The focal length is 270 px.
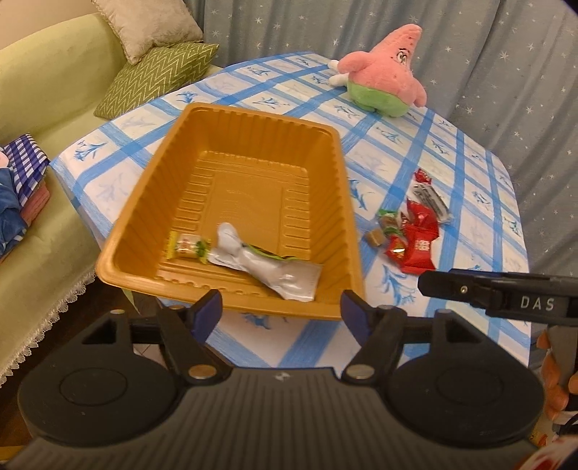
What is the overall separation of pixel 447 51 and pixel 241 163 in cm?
73.6

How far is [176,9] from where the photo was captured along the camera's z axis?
2.797ft

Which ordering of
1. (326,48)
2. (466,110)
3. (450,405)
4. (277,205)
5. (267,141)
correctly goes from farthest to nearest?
(326,48) > (466,110) > (267,141) > (277,205) > (450,405)

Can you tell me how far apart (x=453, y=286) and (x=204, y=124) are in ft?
1.128

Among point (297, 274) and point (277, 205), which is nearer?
point (297, 274)

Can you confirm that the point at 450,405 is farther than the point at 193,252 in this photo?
No

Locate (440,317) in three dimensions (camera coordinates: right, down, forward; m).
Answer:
(0.057, 0.032, 0.081)

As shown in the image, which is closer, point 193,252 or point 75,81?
point 193,252

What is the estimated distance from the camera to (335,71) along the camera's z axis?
650 millimetres

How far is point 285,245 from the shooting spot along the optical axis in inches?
11.74

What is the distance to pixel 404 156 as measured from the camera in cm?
47.5

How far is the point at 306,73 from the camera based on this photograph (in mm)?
643

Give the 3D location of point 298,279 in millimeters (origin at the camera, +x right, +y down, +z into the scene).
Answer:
(16, 48, 252)

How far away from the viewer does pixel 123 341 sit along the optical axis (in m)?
0.067

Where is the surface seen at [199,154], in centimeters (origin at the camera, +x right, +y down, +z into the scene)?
(-11.6, -10.5, 35.8)

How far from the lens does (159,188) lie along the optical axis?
0.253m

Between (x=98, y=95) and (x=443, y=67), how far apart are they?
1.352m

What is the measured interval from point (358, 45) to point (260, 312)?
935 mm

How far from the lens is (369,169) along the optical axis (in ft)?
1.396

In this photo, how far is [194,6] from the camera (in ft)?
3.008

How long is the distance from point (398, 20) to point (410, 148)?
0.565m

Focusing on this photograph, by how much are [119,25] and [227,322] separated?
1.195 metres

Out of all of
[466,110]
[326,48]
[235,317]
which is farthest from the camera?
[326,48]
